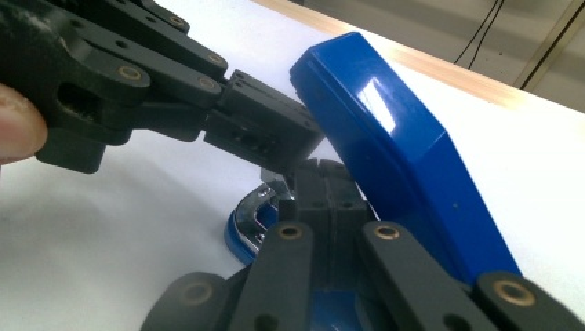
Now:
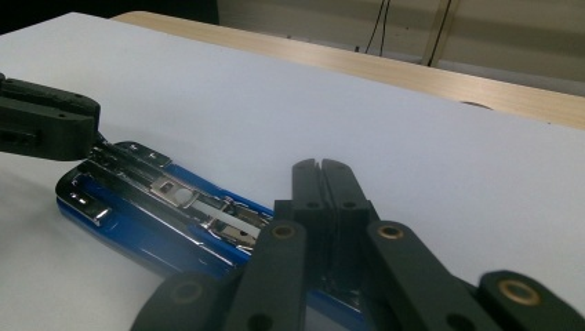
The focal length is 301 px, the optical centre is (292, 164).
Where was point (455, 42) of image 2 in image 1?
[555, 79]
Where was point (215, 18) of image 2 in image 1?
[300, 4]
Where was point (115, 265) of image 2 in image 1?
out of view
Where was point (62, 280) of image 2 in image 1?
out of view
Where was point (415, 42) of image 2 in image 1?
[506, 70]
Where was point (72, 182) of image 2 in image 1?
[256, 215]
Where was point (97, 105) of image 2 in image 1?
moved
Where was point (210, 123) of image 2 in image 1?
hidden
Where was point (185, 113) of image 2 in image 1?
hidden
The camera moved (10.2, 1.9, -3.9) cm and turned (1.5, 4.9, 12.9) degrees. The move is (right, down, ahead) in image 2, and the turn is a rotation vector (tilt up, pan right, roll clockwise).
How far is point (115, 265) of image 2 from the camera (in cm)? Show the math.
Match in image 1: out of view, so can't triangulate
Estimated depth ≈ 14.9 cm
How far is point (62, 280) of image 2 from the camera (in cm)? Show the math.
Match in image 1: out of view, so can't triangulate
Estimated depth ≈ 14.4 cm
